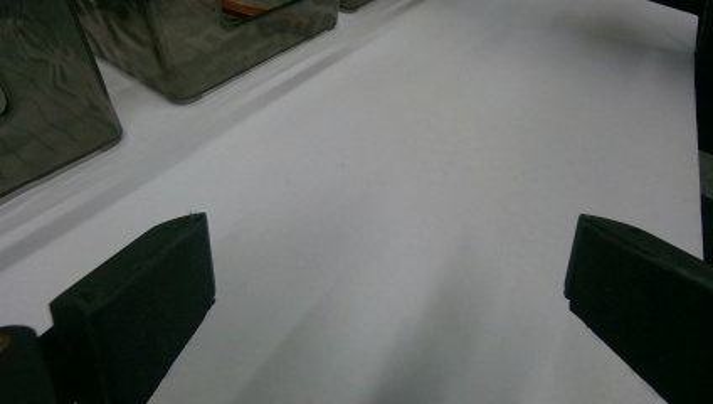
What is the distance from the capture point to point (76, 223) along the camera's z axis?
147mm

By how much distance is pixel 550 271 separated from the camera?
162 mm

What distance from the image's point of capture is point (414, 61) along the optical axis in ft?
0.877

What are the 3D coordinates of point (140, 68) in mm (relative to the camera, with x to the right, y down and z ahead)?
(-117, -72, 196)

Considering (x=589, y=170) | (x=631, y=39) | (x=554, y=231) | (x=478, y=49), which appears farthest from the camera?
(x=631, y=39)

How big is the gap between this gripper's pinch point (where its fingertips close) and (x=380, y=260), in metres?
0.044

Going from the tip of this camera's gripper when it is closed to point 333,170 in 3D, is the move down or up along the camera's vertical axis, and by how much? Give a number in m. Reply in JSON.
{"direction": "up", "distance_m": 0.023}

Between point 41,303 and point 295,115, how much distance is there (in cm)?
14.0

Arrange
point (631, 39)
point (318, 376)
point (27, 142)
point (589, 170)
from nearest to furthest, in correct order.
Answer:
point (318, 376)
point (27, 142)
point (589, 170)
point (631, 39)

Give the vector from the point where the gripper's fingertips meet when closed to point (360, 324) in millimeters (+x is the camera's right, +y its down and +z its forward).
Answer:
(-8, 38, 22)

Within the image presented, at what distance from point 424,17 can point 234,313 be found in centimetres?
29.4

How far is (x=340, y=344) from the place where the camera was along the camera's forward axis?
0.426ft

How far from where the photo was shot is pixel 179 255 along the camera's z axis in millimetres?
72

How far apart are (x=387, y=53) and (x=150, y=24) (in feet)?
0.521

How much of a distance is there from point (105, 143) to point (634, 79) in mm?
372

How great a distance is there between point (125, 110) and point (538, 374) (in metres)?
0.229

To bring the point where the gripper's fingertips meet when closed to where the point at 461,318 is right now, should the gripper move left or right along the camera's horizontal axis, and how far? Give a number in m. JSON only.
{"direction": "right", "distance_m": 0.031}

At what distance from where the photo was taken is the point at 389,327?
13.6cm

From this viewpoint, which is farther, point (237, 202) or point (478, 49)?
point (478, 49)

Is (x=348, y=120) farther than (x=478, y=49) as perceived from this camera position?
No

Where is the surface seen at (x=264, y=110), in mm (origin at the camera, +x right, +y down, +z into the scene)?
(-52, -53, 208)

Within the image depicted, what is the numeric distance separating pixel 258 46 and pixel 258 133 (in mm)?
65

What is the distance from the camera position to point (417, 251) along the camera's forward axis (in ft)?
0.524

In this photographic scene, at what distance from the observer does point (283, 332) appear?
13.0 centimetres

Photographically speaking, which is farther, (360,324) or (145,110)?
(145,110)

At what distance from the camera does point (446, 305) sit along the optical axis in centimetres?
14.5

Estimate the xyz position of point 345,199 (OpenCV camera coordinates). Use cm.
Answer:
(-0.5, -0.1, 17.4)
